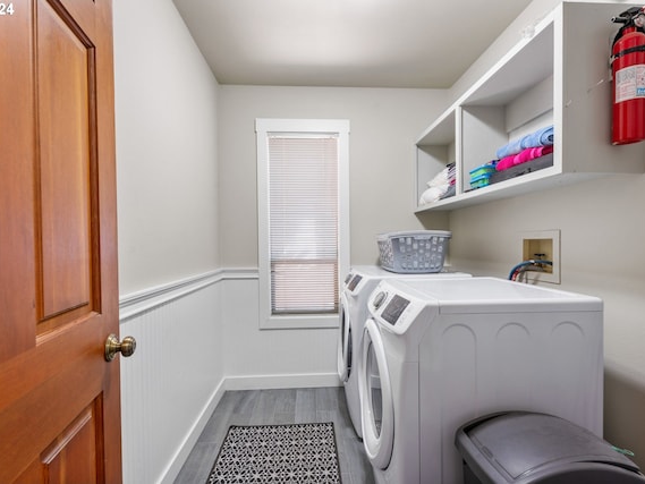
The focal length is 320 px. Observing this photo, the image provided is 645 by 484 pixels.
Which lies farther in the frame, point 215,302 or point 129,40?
point 215,302

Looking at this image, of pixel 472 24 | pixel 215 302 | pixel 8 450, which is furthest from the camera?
pixel 215 302

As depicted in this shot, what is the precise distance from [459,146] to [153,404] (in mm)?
1957

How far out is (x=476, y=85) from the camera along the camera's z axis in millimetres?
1522

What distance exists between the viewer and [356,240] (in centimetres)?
261

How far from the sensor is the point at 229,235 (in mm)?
2565

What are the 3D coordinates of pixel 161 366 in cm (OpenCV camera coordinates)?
(-74, 57, 146)

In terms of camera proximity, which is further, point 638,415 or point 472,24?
point 472,24

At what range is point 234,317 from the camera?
8.39 ft

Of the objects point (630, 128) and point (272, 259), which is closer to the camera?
point (630, 128)

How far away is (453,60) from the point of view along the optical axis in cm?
218

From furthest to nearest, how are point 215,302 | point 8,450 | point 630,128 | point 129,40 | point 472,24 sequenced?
point 215,302 → point 472,24 → point 129,40 → point 630,128 → point 8,450

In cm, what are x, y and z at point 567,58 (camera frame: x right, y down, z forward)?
(78, -59, 100)

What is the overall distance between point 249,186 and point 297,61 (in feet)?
3.19

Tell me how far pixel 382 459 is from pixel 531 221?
51.2 inches

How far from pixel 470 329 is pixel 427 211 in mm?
1727

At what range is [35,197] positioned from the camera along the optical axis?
58 cm

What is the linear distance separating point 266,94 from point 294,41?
0.64m

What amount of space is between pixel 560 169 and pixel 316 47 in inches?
64.7

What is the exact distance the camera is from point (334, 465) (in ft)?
5.43

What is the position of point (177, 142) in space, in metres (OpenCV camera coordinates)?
(-0.78, -0.53, 1.69)

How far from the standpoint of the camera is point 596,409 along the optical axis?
3.27 ft

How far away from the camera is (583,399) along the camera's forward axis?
1.00 meters
